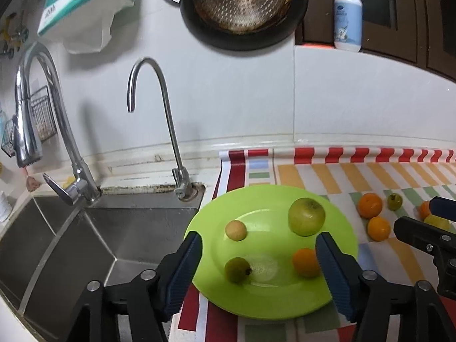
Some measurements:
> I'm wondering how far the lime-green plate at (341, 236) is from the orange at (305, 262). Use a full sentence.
As the crow flies, the orange at (305, 262) to the lime-green plate at (341, 236) is 8.1 cm.
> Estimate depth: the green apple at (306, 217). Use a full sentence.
The z-distance from the camera to the green apple at (306, 217) is 24.1 cm.
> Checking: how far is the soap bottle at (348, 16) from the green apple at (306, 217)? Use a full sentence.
The real-world distance between the soap bottle at (348, 16) and the green apple at (306, 217) is approximately 39.4 cm.
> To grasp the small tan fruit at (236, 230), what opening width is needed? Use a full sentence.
Side to side, the width of the small tan fruit at (236, 230) is about 2.7 cm.
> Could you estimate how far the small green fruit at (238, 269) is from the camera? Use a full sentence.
Along the camera's viewing axis, the small green fruit at (238, 269) is 19.9 cm out.
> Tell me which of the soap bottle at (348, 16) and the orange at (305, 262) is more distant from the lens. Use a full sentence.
Of the soap bottle at (348, 16) and the orange at (305, 262), the one with the larger depth is the soap bottle.
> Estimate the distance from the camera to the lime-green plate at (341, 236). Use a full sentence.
The camera sees the lime-green plate at (341, 236) at a depth of 24.5 cm.
